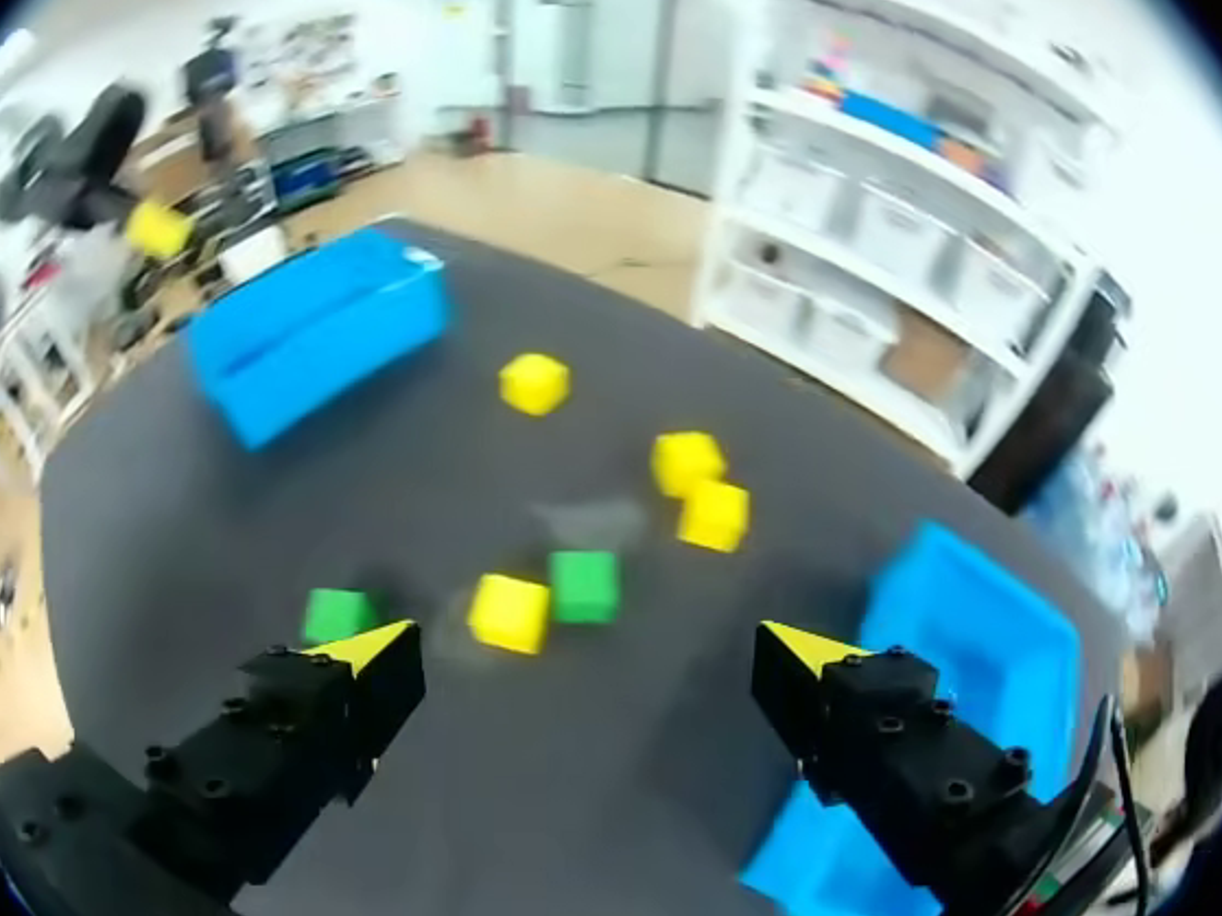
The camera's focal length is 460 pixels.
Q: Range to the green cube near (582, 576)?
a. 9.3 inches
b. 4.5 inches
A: a. 9.3 inches
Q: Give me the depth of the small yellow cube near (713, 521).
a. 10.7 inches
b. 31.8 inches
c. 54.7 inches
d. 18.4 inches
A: a. 10.7 inches
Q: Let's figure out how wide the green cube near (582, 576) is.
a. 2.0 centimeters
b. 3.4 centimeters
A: b. 3.4 centimeters
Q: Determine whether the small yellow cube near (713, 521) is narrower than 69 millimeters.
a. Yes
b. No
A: a. Yes
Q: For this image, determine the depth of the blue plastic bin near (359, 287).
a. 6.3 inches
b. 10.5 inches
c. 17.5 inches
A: c. 17.5 inches
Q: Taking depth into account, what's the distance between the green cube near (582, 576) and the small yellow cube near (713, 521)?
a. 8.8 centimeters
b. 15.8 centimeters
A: a. 8.8 centimeters
